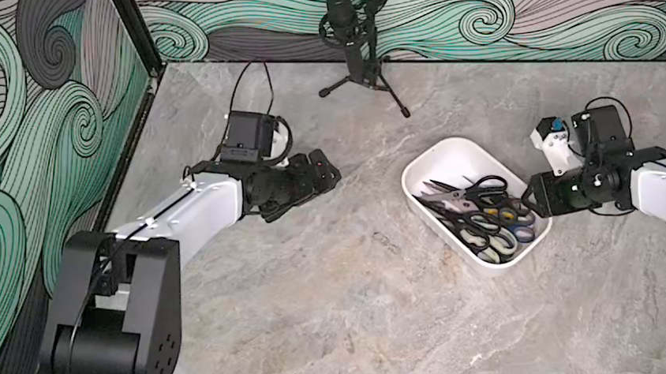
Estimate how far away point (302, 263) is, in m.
0.94
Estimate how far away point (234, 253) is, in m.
0.96
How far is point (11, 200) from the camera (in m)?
0.83
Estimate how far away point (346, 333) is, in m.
0.87
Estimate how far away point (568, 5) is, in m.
1.18
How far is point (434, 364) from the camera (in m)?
0.84
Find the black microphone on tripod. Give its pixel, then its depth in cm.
(350, 20), 98.2 cm
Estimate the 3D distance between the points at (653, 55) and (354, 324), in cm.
87.3
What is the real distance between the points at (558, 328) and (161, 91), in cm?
89.1
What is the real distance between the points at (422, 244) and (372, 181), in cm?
15.6
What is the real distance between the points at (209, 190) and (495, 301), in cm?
49.7
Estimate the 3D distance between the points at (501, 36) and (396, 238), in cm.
51.1
